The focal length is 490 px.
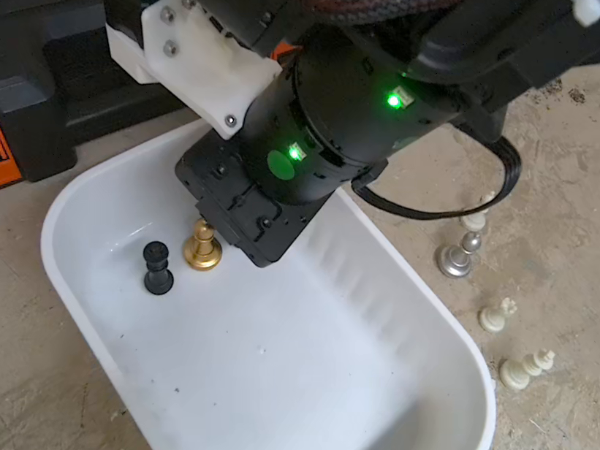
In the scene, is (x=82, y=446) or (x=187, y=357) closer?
(x=82, y=446)

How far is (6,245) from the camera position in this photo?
321 millimetres

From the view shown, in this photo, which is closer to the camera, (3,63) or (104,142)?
(3,63)

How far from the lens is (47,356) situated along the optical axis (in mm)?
290

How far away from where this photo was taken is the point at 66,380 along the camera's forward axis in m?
0.285

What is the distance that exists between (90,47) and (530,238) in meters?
0.356

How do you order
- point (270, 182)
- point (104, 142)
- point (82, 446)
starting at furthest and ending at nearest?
point (104, 142), point (82, 446), point (270, 182)

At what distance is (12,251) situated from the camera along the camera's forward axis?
0.320 m

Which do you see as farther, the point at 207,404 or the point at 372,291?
the point at 372,291

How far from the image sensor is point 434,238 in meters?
0.383

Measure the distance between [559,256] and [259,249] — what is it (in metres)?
0.282

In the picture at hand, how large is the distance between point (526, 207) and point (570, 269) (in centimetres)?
6.0

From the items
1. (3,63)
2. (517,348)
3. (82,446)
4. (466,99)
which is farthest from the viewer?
(517,348)

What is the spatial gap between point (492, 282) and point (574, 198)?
13.1 centimetres

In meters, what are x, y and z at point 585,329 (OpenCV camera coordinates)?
(0.218, 0.076, 0.363)

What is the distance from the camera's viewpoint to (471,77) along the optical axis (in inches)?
5.29

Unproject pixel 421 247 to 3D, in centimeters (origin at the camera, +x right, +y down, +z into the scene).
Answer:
(9.4, 1.7, 37.7)

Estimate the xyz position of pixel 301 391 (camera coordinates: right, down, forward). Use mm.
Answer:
(1, 98, 301)

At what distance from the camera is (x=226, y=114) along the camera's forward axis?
23.8 cm

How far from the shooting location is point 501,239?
1.298ft

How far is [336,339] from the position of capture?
1.060ft

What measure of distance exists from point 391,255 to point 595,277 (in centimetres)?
21.6

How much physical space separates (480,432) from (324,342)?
4.39 inches
